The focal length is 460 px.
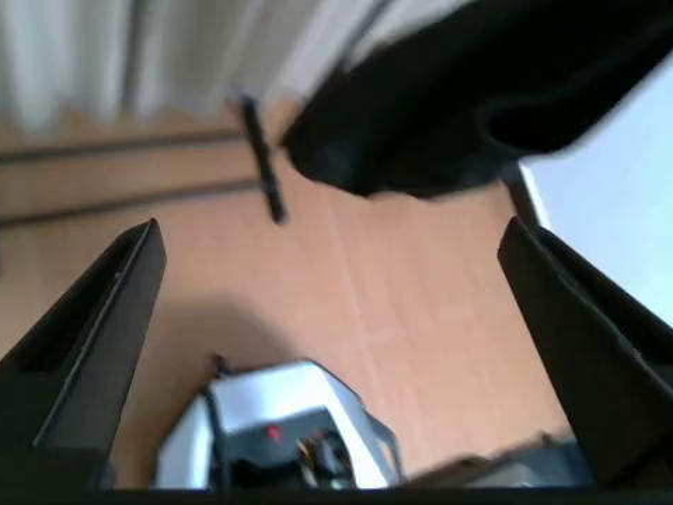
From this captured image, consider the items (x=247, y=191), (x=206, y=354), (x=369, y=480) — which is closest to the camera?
(x=369, y=480)

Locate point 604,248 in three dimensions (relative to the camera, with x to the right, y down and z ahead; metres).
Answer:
(0.909, -0.012, 1.630)

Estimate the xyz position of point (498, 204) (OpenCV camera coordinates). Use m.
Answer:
(0.632, -0.192, 1.863)

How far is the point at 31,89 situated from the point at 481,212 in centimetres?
150.5

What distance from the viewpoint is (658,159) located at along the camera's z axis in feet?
4.769

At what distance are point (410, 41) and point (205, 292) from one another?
0.901m

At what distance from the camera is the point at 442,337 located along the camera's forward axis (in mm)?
1555

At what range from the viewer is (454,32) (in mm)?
477

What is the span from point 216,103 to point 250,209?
322mm

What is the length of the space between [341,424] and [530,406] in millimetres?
894

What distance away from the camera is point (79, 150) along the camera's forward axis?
45.46 inches

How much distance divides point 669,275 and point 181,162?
1.514 metres

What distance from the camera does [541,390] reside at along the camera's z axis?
168.8cm

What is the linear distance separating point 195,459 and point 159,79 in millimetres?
895

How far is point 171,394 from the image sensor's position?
3.679ft

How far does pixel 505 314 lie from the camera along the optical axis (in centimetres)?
171.3

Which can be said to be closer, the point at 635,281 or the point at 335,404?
the point at 335,404

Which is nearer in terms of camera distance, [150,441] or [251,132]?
[150,441]

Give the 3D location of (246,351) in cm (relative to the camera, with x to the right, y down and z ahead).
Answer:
(-25.0, 26.9, 123.7)

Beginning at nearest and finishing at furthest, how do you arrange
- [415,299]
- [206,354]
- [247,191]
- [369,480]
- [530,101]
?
[530,101]
[369,480]
[206,354]
[247,191]
[415,299]

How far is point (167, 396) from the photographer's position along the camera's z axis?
3.659 feet

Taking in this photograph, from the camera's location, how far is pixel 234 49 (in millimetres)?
1085

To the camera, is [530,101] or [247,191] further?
[247,191]
